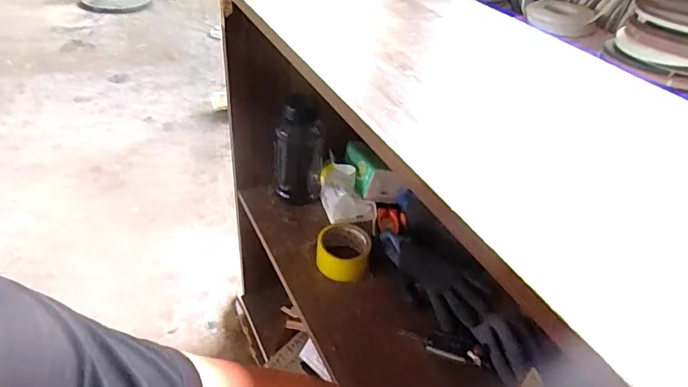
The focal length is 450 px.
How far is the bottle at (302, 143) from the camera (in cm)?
87.4
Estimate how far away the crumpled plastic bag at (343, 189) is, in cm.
91.9
